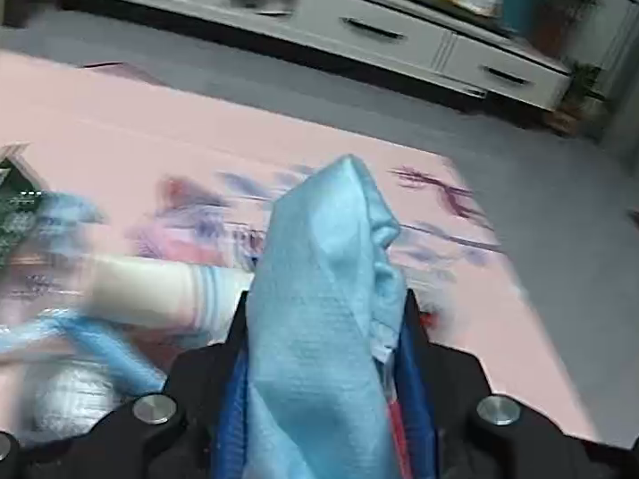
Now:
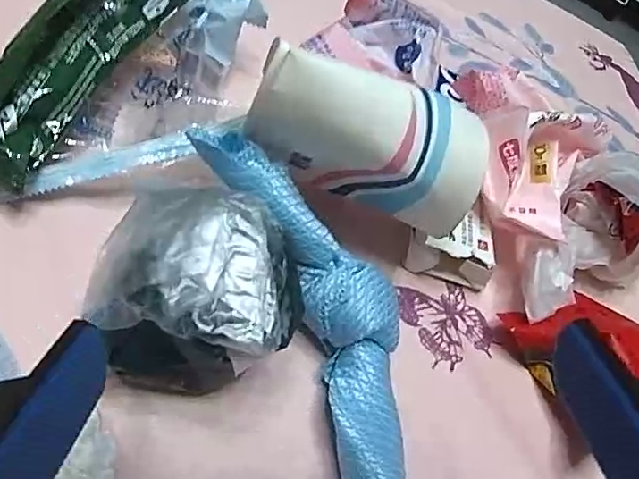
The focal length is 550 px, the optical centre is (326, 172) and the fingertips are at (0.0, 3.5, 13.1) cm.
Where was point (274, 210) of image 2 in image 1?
[114, 364]
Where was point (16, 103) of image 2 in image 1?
out of view
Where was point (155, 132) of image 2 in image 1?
[34, 316]
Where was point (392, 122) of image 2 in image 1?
[180, 299]
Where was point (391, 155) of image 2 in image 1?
[184, 318]
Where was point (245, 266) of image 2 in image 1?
[94, 401]
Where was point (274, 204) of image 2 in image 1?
[114, 359]
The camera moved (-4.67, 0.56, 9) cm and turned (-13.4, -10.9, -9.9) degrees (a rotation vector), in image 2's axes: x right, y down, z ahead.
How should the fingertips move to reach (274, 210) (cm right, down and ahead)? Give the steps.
Same point in image 1: (114, 364)
Lens distortion: too large to triangulate
Depth: about 18.6 cm
Right of the camera = (x - centre x) * depth / focal length = (274 - 326) * 18.6 / 550 = -1.8 cm
Down from the camera = (y - centre y) * depth / focal length = (210 - 172) * 18.6 / 550 = 1.3 cm
From the fingertips = (right, down, depth) - fingertips = (-1.8, 1.3, 18.6) - (0.0, 3.5, 13.1) = (-1.8, -2.2, 5.5) cm
If I closed now, would that point be between the fingertips? no
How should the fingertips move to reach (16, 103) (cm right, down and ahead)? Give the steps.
Same point in image 1: out of view, so can't triangulate
Depth: about 18.3 cm
Right of the camera: about -11.7 cm
Down from the camera: about -2.6 cm
From the fingertips = (right, down, depth) - fingertips = (-11.7, -2.6, 18.3) - (0.0, 3.5, 13.1) = (-11.7, -6.1, 5.2) cm
If I closed now, would that point be between the fingertips? no
